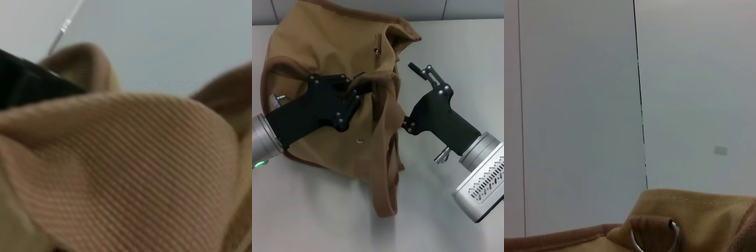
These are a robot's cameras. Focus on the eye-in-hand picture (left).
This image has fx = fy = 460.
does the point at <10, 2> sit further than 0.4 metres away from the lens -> yep
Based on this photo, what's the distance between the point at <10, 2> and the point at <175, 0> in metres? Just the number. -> 0.259
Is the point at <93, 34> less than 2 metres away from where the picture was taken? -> yep
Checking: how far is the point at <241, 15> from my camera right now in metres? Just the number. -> 0.650
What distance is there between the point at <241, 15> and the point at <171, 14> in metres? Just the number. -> 0.119
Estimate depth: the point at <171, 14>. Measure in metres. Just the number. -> 0.719
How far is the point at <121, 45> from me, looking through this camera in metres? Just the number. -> 0.752
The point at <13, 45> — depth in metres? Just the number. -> 0.761
